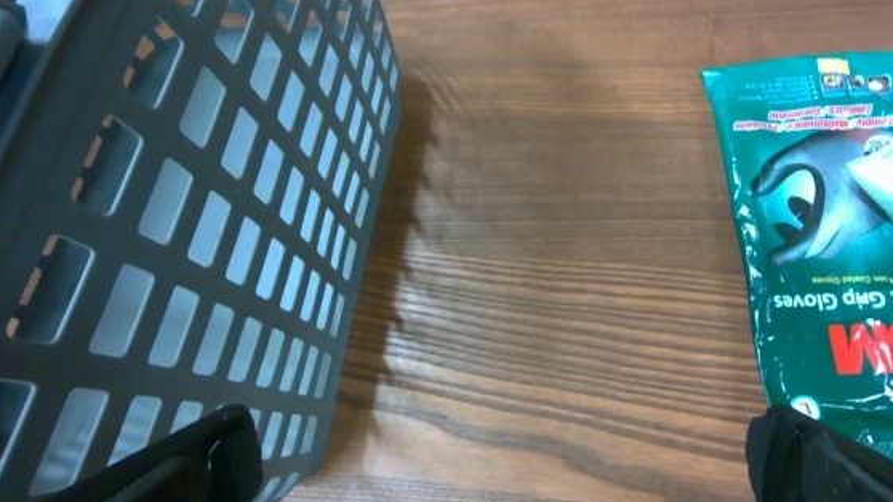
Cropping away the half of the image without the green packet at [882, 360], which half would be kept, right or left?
Right
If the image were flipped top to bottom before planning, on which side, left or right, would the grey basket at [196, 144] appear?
Left
